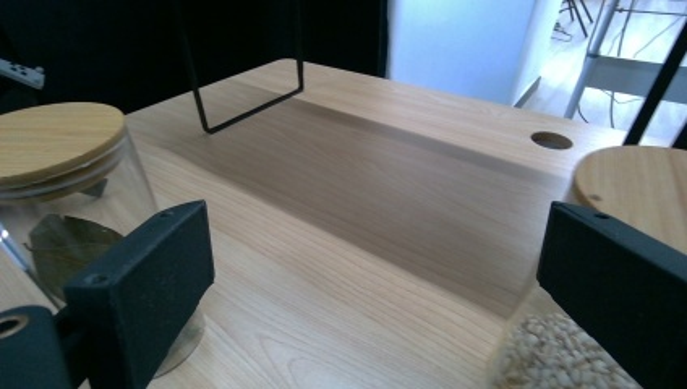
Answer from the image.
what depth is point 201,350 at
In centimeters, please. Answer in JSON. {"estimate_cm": 23.2}
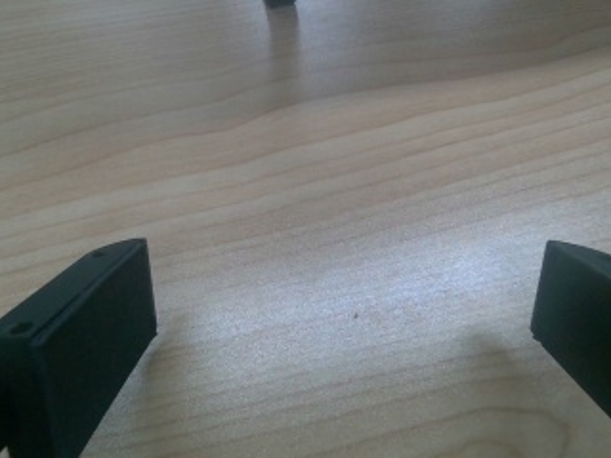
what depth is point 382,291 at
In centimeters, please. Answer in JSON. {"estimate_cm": 11.1}
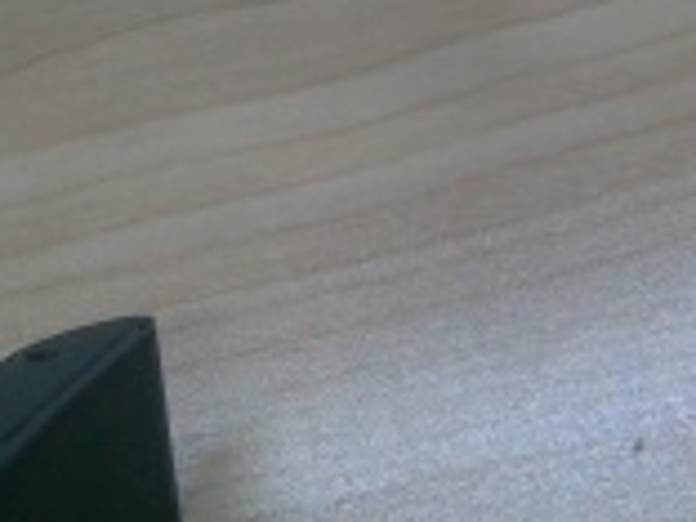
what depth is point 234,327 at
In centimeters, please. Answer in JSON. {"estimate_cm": 11.3}
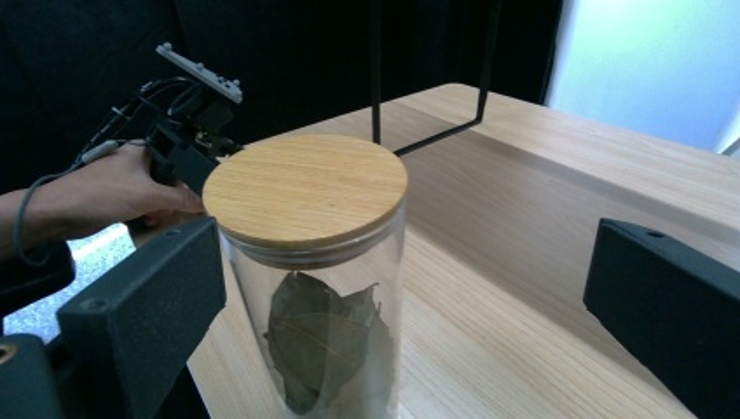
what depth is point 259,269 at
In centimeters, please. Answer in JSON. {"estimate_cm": 11.4}
